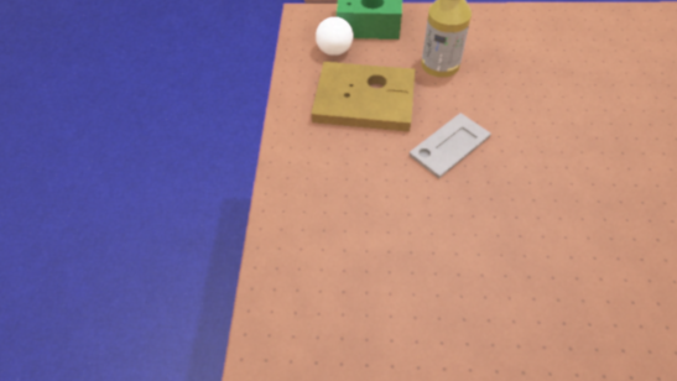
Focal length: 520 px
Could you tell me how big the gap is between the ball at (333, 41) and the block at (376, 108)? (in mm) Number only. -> 25
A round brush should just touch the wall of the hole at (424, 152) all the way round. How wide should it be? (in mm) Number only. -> 18
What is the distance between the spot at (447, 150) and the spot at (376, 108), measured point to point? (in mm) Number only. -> 131
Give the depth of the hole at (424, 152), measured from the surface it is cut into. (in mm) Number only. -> 8
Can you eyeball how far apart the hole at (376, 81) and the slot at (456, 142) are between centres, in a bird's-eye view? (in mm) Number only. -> 172
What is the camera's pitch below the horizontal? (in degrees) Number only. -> 55
